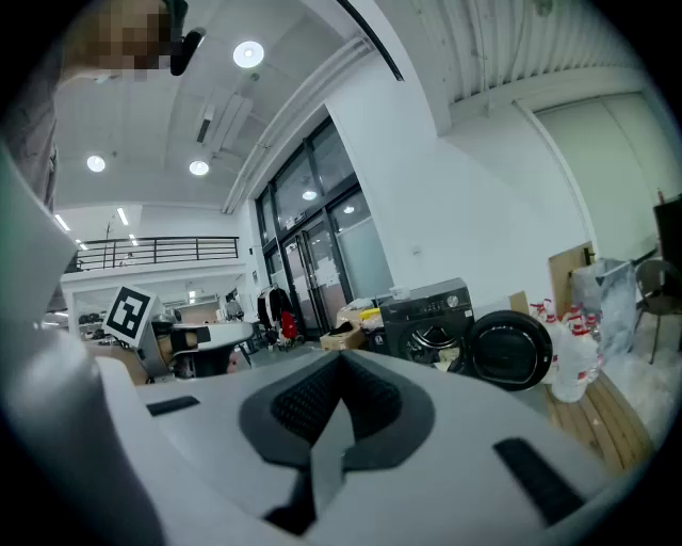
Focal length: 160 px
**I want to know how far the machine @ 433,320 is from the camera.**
Depth: 0.88 meters.

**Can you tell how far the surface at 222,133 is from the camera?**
2.74 meters from the camera.

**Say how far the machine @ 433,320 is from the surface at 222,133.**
My estimate is 5.16 meters.

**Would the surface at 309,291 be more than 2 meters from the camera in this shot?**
yes

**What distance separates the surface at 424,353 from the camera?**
Around 1.12 meters.

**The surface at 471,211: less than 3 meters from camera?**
yes

